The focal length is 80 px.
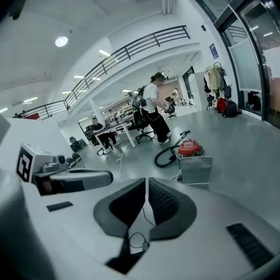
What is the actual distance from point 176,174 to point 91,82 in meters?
5.249

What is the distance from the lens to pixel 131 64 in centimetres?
253.8

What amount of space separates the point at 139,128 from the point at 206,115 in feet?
7.494

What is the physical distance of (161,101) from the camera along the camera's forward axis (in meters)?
1.387

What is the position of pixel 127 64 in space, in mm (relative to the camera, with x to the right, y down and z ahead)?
(-551, -2944, 2559)

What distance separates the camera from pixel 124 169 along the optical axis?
5.297 feet

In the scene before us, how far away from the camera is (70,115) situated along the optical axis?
486.1 cm

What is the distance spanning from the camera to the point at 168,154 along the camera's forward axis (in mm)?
1469

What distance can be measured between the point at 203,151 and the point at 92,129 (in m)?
2.917

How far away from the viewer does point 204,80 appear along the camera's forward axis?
2.217 metres

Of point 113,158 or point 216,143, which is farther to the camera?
point 113,158

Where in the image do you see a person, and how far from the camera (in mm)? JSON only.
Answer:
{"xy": [155, 115], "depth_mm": 1614}

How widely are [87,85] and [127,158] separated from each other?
15.015 feet

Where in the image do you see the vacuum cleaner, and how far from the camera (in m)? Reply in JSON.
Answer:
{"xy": [190, 148], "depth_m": 0.729}

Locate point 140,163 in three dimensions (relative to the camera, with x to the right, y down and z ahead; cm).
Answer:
(1.3, 46.1, 157.2)

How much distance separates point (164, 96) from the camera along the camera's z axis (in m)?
6.407

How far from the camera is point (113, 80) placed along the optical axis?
3066 millimetres

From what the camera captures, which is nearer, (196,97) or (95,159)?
(95,159)

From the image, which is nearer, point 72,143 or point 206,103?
point 206,103

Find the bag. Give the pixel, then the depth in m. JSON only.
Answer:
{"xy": [196, 169], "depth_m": 0.646}
